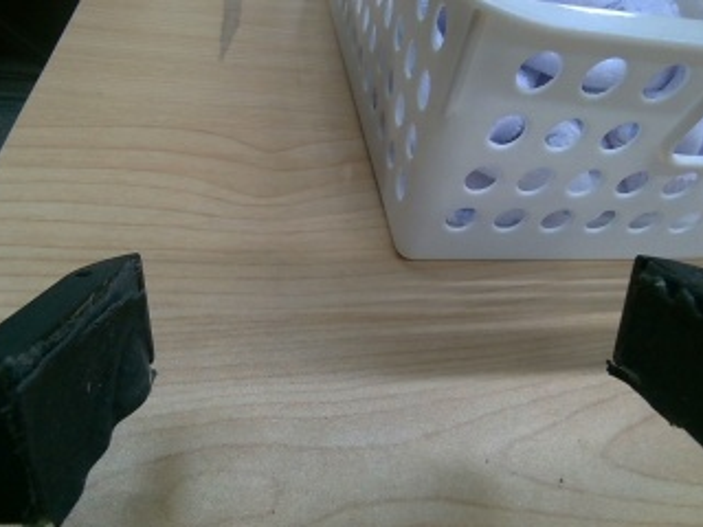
Input: Can you tell how far the surface at <385, 176> is from the camera in cm? Write numbers in words.
Output: Sixteen centimetres.
Input: Find the depth of the surface at <411, 348>. Report lengths in cm. Write numbers in words.
Output: Thirteen centimetres.
Input: depth check: the surface at <9, 273> vs the surface at <244, 506>, which is farther
Output: The surface at <9, 273>.
Input: Quick one: depth of the surface at <227, 288> in cm? Write numbers in words.
Output: Fourteen centimetres.
Input: is the surface at <414, 113> further away than 9 centimetres from cam
(Y/N)
Output: Y.
Input: The surface at <574, 460> — depth in cm? Write numbers in words.
Output: Twelve centimetres.
